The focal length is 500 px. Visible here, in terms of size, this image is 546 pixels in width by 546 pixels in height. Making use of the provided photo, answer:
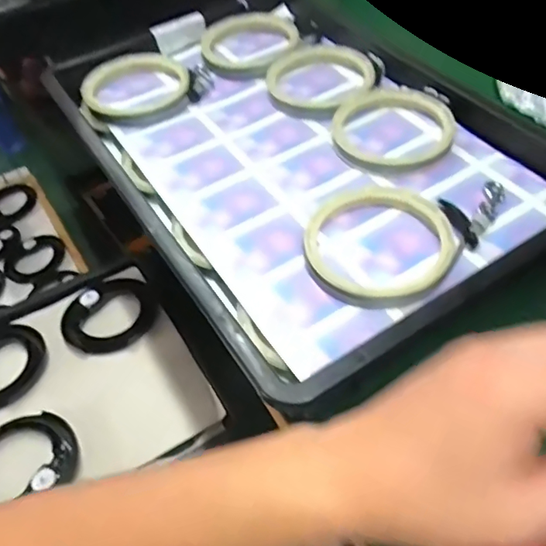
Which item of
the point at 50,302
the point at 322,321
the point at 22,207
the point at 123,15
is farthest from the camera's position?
the point at 22,207

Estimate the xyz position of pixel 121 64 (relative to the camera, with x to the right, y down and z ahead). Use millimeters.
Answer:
(-186, -258, 652)

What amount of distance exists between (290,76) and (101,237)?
127.8 centimetres

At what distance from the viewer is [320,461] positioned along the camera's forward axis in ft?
0.72

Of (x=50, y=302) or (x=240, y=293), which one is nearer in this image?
(x=240, y=293)

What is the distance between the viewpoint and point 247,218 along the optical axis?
48.0cm

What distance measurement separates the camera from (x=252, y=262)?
0.45m

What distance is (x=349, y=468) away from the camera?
0.21 metres

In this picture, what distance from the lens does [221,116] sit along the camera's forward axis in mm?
586

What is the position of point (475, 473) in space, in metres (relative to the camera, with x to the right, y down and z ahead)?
(0.079, 0.078, 0.187)

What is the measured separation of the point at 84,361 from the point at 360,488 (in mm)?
562

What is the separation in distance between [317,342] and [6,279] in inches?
37.96

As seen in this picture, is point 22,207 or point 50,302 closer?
point 50,302

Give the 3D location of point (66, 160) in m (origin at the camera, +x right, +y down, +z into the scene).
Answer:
(-0.694, -0.375, 1.759)

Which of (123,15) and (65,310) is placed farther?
(123,15)

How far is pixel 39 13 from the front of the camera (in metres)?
0.79

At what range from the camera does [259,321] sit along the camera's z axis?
1.326 ft

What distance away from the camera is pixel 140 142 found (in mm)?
571

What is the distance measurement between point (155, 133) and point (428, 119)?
0.996 ft

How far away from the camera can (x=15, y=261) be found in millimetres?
1162

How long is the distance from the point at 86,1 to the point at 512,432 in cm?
88.1

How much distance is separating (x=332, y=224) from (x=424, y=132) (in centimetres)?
16.9

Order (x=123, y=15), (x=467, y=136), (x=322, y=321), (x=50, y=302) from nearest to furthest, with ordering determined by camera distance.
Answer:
(x=322, y=321), (x=467, y=136), (x=50, y=302), (x=123, y=15)
